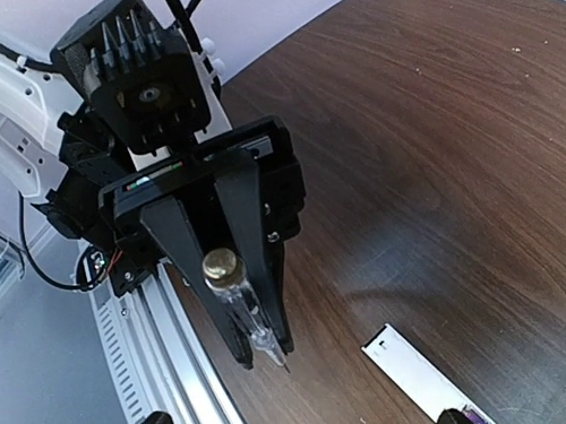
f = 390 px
- how far away is the surface at (526, 321) from the camera in this shot
Reply in plain English.
- Roughly 25.6 centimetres from the viewpoint.
- Which has the lower depth value, the surface at (27, 11) or the surface at (332, 245)? Reply in plain English.
- Pretty sure it's the surface at (332, 245).
- i need the depth for the surface at (564, 267)
Reply in plain English.
- Roughly 26.2 centimetres from the viewpoint.
- Find which of the surface at (52, 329) and the surface at (233, 37) lies farther from the camera. Reply in plain English.
- The more distant is the surface at (233, 37).
- How far does the camera sit from the surface at (434, 52)? Reply in plain English.
- Maybe 46.7 centimetres.
- What is the Euclidean distance between the surface at (233, 37) and the surface at (27, 11)? Reply in plain English.
- I'd say 34.8 centimetres.
